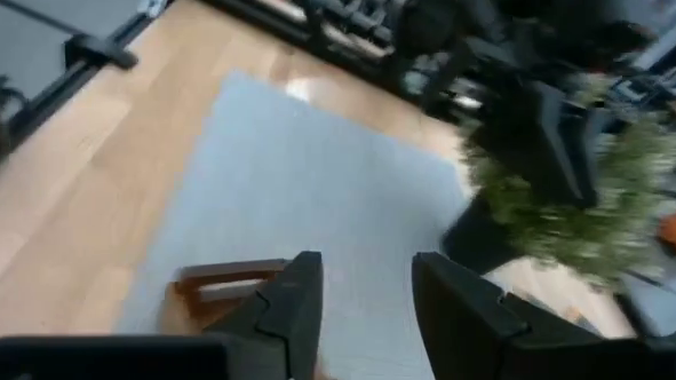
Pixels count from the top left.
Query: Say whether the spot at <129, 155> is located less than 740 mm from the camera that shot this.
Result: yes
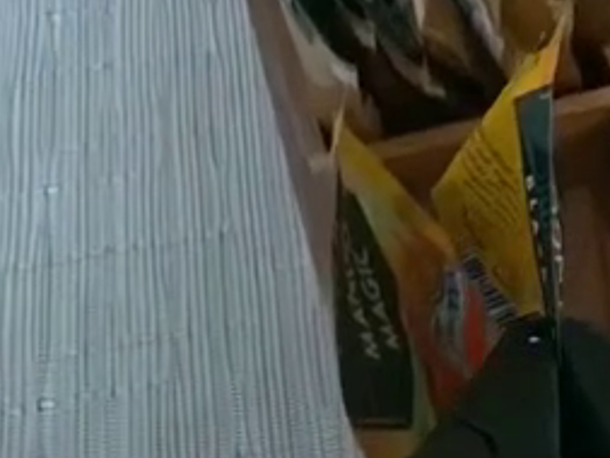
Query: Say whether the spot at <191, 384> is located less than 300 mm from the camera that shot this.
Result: yes
